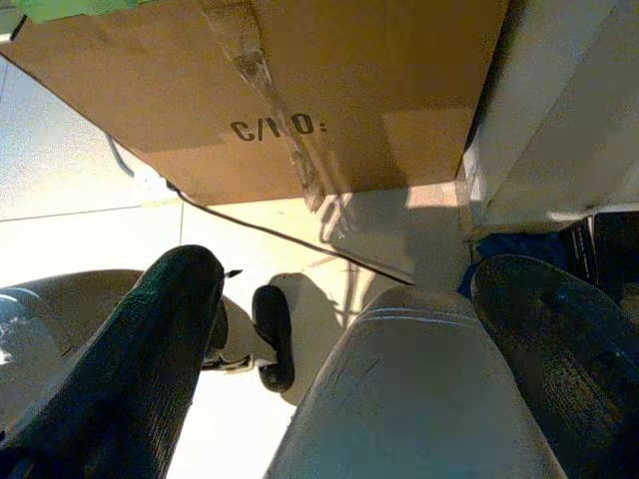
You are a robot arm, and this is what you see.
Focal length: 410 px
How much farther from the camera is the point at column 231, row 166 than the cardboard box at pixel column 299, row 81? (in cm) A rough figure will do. 18 centimetres
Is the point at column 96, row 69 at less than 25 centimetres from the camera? no
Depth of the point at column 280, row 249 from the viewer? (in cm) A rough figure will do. 70 centimetres
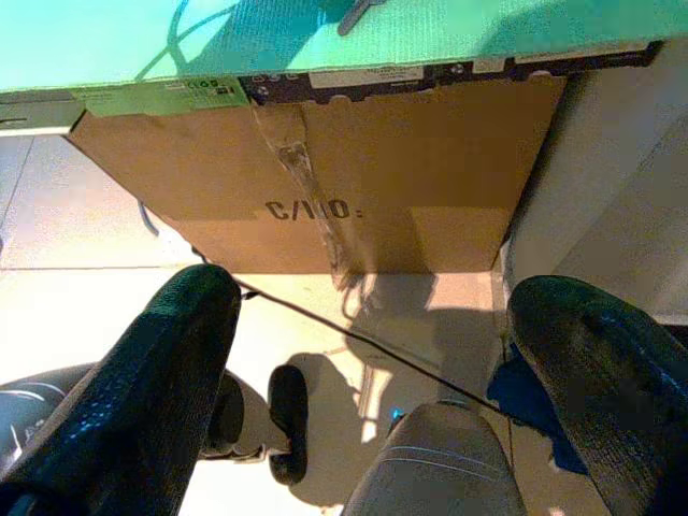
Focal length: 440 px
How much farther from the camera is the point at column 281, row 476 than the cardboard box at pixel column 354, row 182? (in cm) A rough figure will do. 17 centimetres
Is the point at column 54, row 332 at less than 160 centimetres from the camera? yes
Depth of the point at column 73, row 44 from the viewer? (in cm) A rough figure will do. 31 centimetres
